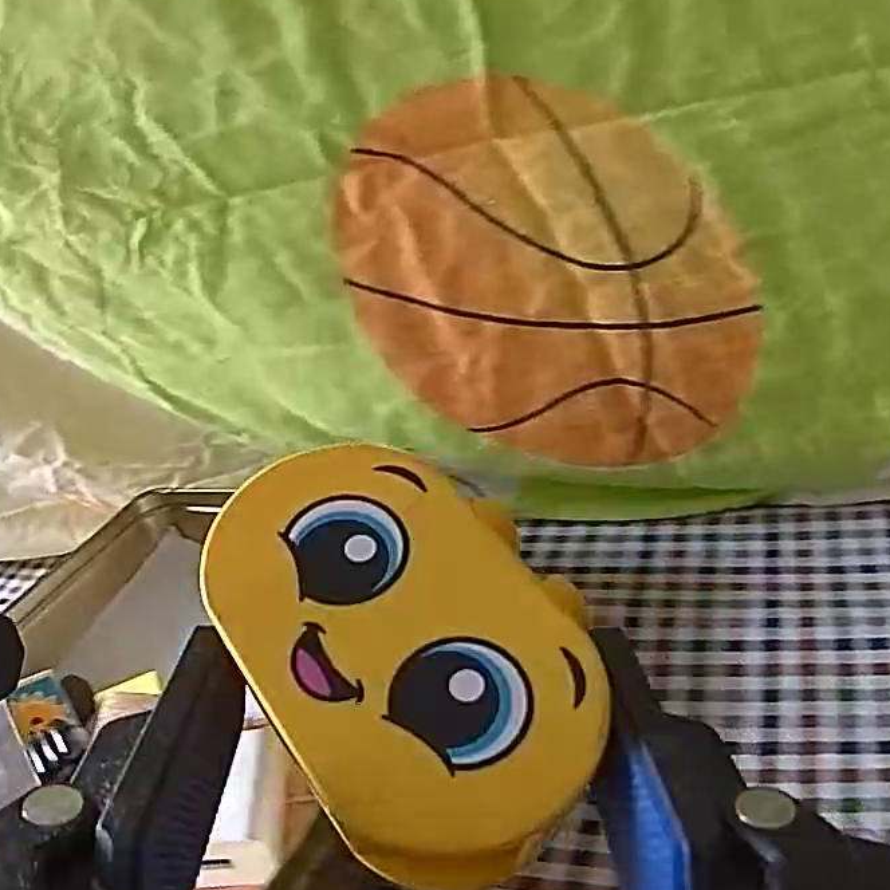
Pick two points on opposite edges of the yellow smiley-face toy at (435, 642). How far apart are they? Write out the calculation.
Actual size ≈ 3.7 cm
Edge pixels: (281, 737), (541, 578)
Size in the image = √((541 - 281)² + (737 - 578)²) = 305 px
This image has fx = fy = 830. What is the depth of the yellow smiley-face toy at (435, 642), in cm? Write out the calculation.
Distance = focal length · actual size / size in the image = 830 · 3.7 / 305 = 10.1 cm
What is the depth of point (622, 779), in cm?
8.8
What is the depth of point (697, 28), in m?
0.24
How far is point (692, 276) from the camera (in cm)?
27.7
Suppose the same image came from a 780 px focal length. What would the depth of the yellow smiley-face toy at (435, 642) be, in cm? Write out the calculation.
Distance = focal length · actual size / size in the image = 780 · 3.7 / 305 = 9.5 cm
